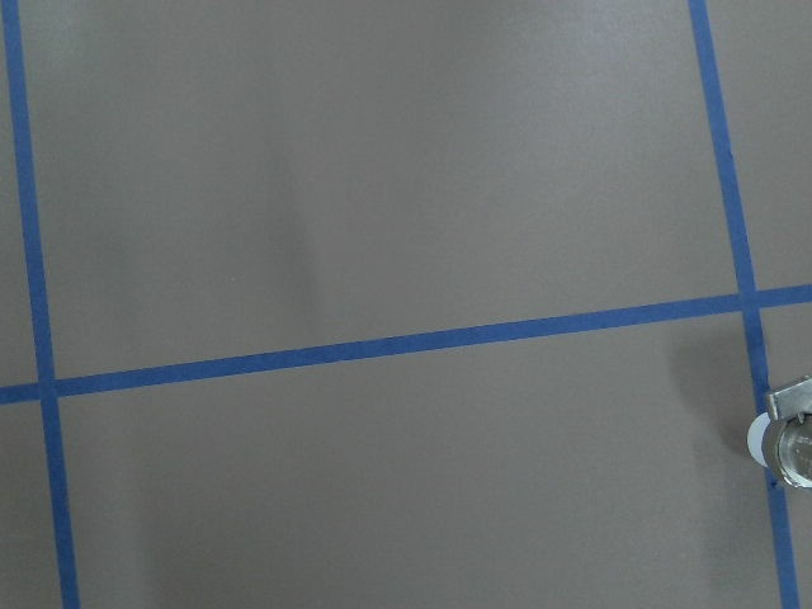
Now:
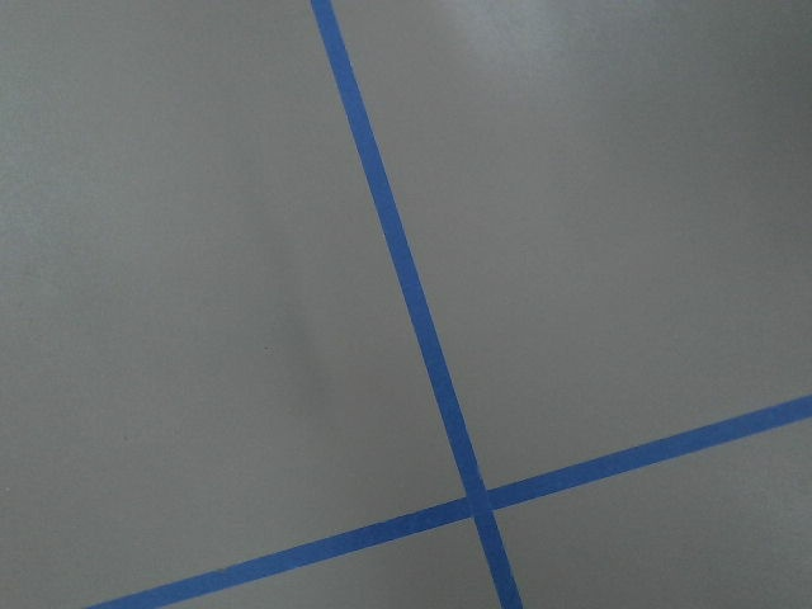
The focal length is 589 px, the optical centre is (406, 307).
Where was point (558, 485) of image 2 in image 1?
[122, 387]
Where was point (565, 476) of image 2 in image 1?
[128, 380]
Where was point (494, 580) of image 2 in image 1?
[53, 457]
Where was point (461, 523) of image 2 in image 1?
[36, 405]
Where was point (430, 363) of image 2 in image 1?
[38, 267]
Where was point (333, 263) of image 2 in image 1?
out of view
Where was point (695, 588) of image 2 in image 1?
[215, 490]
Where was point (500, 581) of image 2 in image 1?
[58, 459]
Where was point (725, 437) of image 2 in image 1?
[263, 370]
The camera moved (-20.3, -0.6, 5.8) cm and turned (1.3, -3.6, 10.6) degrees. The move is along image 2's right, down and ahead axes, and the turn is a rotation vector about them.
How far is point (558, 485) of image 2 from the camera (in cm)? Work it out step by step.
Same point in image 1: (122, 387)
Lens distortion: small
With the camera's turn undone = (122, 387) rotated by (-1.3, 3.6, -10.6) degrees = (185, 445)
Shift in x = 185 - 558 = -373 px
Pixels from centre = 185 - 406 = -221 px
Depth = (focal length * move right - pixels from centre * move ahead) / shift = (589 * (-20.3) - (-221) * 5.8) / (-373) = (-11956.7 - (-1281.8)) / (-373) = -10674.9 / (-373) = 28.6 cm
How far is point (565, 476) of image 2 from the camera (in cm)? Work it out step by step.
Same point in image 1: (128, 380)
Lens distortion: small
With the camera's turn undone = (128, 380) rotated by (-1.3, 3.6, -10.6) degrees = (190, 437)
Shift in x = 190 - 565 = -375 px
Pixels from centre = 190 - 406 = -216 px
Depth = (focal length * move right - pixels from centre * move ahead) / shift = (589 * (-20.3) - (-216) * 5.8) / (-375) = (-11956.7 - (-1252.8)) / (-375) = -10703.9 / (-375) = 28.5 cm
